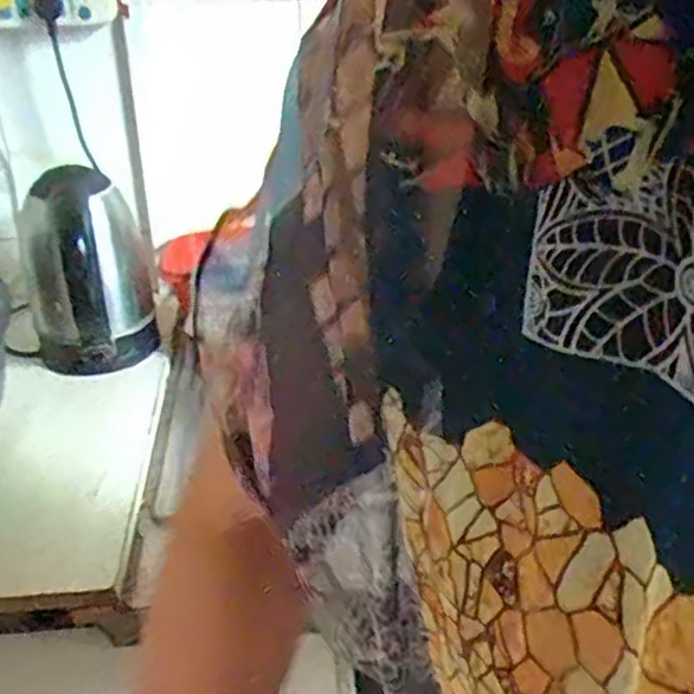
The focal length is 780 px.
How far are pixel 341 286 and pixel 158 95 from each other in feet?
3.085

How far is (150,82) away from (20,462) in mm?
532

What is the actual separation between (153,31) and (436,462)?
973 millimetres

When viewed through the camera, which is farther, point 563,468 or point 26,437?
point 26,437

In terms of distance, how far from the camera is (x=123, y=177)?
121.2cm

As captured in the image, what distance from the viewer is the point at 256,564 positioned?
14.42 inches

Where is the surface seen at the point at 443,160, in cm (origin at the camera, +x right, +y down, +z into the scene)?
(2.4, -4.6, 19.4)

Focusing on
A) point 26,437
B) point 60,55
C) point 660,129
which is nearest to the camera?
point 660,129

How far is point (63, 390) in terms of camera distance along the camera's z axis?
0.937 meters

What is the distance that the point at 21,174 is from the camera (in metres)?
1.116

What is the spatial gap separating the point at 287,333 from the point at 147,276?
95.6cm

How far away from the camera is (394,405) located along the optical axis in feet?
0.724

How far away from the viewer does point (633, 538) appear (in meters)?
0.179

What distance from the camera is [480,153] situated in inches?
7.50

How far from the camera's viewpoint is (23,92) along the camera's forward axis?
3.378 ft

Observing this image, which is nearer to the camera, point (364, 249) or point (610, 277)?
point (610, 277)

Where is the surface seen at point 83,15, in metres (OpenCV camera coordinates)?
(-0.341, -0.427, 1.018)

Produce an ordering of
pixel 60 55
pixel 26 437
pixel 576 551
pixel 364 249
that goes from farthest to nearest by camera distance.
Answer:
pixel 60 55, pixel 26 437, pixel 364 249, pixel 576 551

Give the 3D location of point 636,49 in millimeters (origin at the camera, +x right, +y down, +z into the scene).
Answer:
(61, -63, 167)

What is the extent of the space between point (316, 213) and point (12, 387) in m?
0.753

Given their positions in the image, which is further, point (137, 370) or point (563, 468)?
point (137, 370)

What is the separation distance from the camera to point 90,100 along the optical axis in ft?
3.513

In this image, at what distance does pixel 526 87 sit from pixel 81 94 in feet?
3.256
